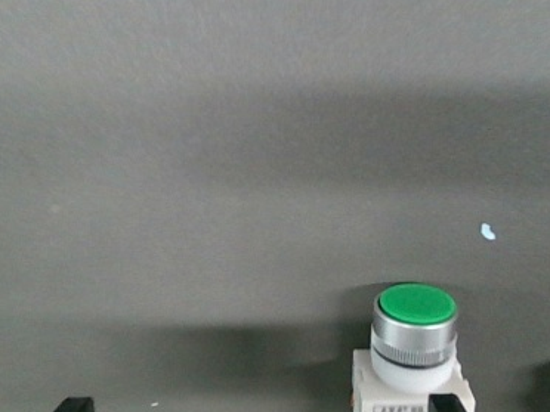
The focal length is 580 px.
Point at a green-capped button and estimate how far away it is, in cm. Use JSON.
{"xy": [411, 303], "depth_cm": 18.6}
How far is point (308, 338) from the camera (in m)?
0.206
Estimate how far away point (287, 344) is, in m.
0.207
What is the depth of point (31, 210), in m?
0.187
